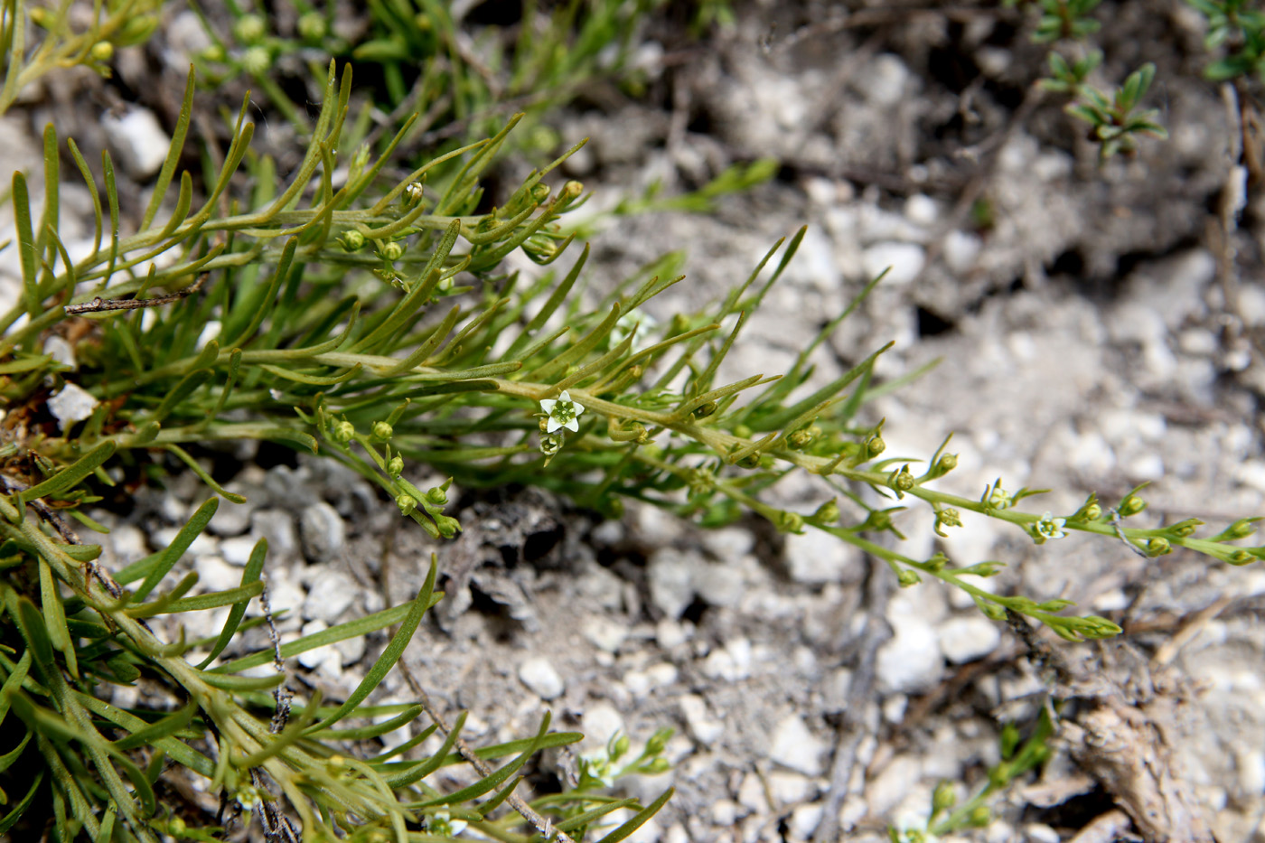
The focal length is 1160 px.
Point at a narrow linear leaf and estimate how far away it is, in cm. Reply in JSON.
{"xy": [388, 650], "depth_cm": 11.4}
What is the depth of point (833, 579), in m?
0.16
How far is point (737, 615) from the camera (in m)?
0.16
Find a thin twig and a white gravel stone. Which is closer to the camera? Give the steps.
Thin twig: pixel (135, 303), depth: about 12.0 cm
White gravel stone: pixel (910, 657), depth: about 15.8 cm
Compare the depths: 12.0 < 15.8
Answer: thin twig
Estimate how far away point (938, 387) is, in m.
0.18
